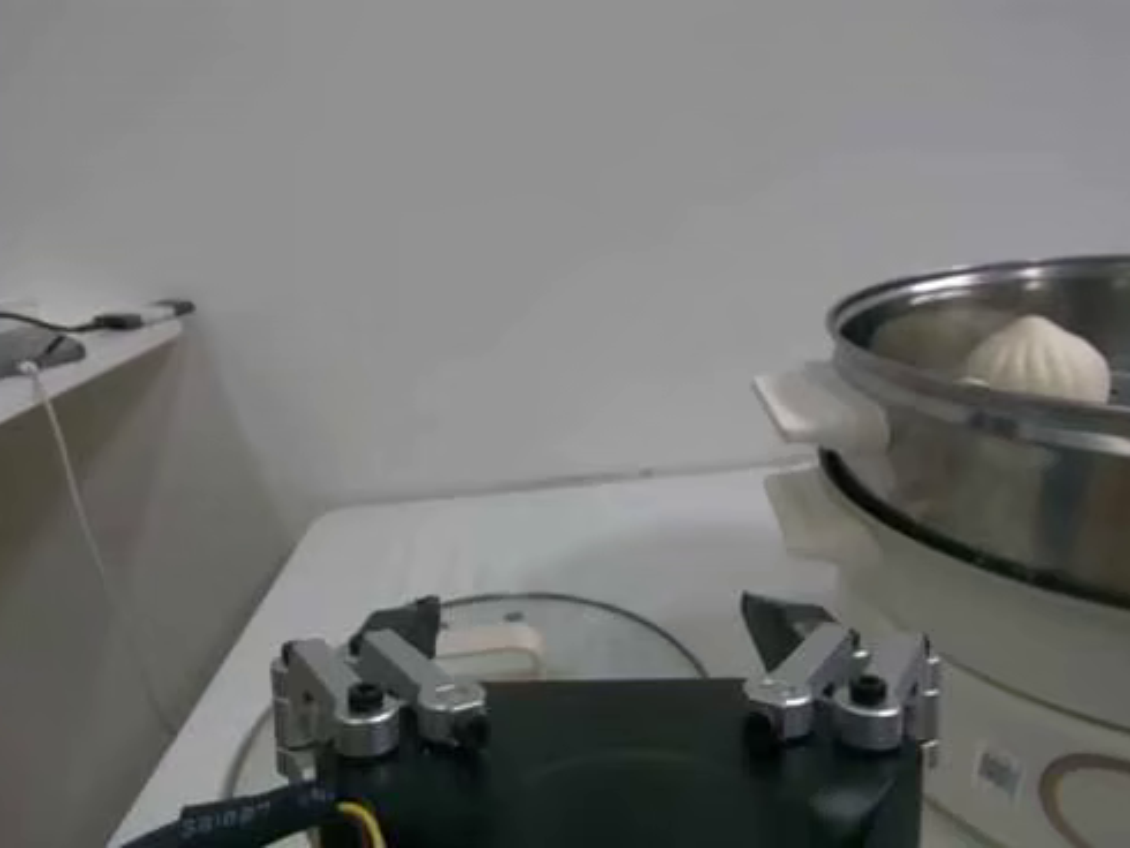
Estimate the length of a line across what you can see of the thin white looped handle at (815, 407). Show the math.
True size ~ 5.3 cm
Edge pixels: (764, 407), (879, 407)
Apparent size = 879 - 764 = 115 px
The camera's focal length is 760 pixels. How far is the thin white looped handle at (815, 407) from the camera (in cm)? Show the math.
Depth = focal length * true size / apparent size = 760 * 5.3 / 115 = 35.0 cm
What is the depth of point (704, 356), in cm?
72.2
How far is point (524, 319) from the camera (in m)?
0.714
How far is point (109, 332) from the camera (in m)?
0.642
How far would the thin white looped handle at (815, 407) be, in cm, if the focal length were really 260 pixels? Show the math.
Depth = focal length * true size / apparent size = 260 * 5.3 / 115 = 12.0 cm
